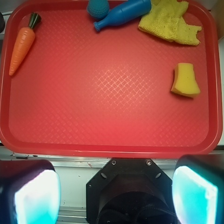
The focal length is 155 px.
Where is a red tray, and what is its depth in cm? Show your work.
Location: (108, 149)
Edge pixels: (108, 28), (108, 156)
Size in pixels = 156 - 28 = 128 px
Actual size ≈ 25.3 cm
Distance from the camera = focal length × actual size / size in pixels = 155 × 25.3 / 128 = 30.6 cm
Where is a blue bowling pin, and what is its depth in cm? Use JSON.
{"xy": [122, 13], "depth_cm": 28.0}
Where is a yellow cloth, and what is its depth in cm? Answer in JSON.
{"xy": [170, 22], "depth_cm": 28.7}
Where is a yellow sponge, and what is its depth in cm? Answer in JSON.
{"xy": [184, 80], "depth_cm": 27.5}
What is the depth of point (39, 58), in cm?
30.6
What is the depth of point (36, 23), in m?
0.30
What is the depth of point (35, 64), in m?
0.30
